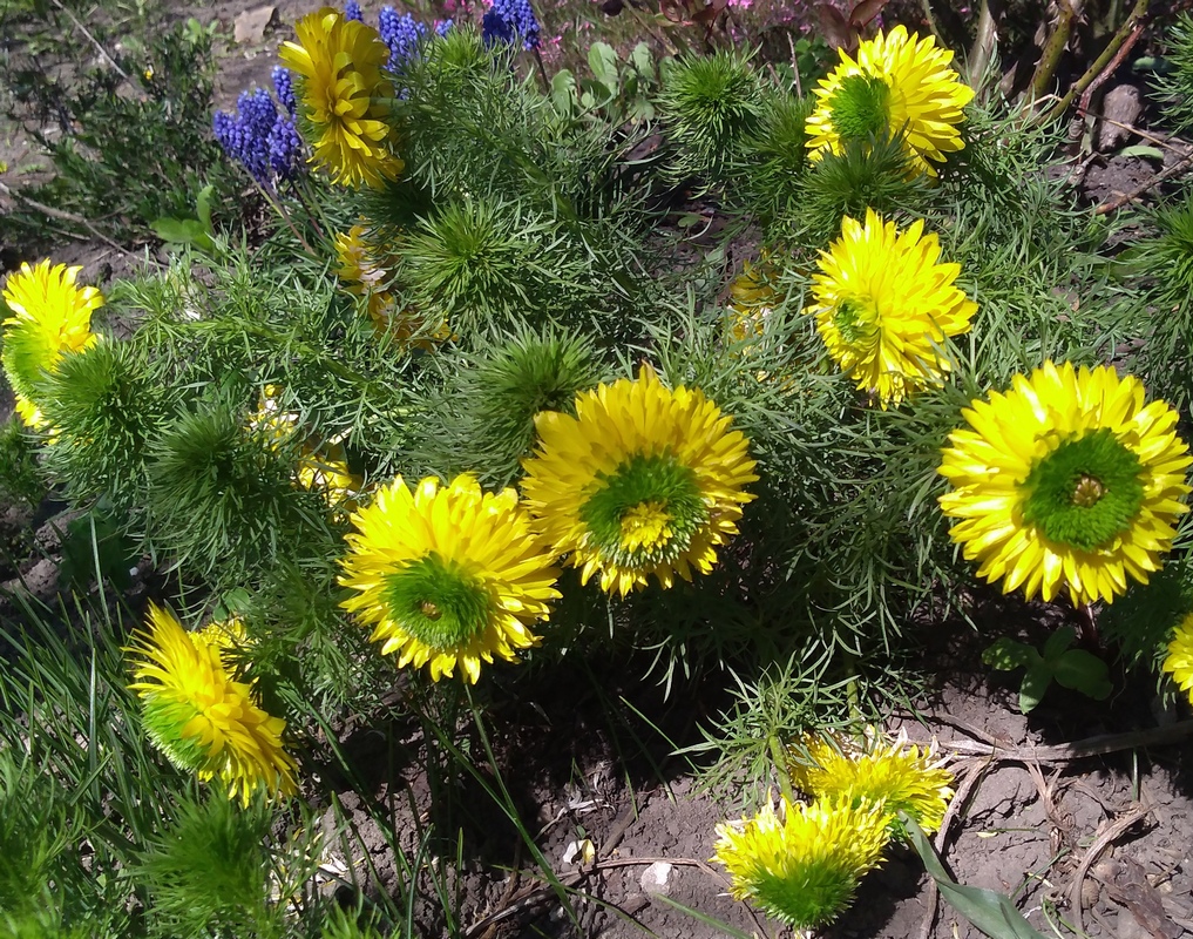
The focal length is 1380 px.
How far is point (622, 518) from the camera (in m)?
0.315
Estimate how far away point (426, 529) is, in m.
0.325
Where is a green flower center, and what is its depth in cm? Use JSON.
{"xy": [1084, 491], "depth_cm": 29.7}
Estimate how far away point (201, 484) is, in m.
0.362
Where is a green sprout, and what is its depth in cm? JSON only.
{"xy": [1050, 667], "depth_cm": 39.2}
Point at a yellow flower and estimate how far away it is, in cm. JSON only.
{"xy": [637, 482], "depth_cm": 31.4}
